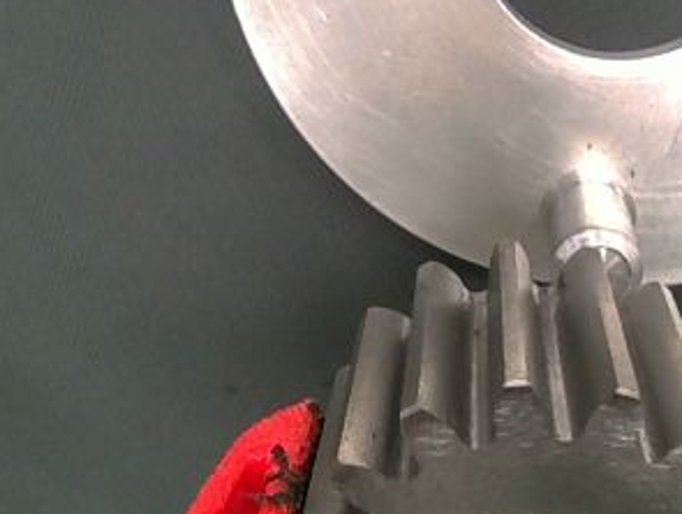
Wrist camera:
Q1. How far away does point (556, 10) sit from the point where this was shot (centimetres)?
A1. Maybe 15 centimetres.

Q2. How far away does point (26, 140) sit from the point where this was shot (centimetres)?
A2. Maybe 18 centimetres.

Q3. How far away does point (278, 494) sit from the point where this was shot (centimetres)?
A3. Maybe 8 centimetres.

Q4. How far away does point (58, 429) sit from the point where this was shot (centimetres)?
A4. Maybe 21 centimetres.

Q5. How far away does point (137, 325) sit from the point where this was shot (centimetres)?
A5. Maybe 19 centimetres.

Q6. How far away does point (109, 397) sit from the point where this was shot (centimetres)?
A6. Maybe 20 centimetres.

